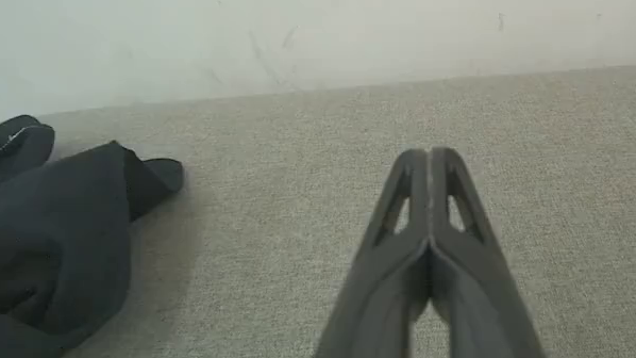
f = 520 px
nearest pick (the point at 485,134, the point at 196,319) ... The point at 196,319.
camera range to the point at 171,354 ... 27.5 centimetres.
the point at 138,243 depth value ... 33.7 centimetres.
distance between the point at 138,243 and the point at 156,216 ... 2.1 centimetres.
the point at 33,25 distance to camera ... 60.6 centimetres.
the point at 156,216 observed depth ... 35.2 centimetres.
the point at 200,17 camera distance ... 57.3 centimetres.
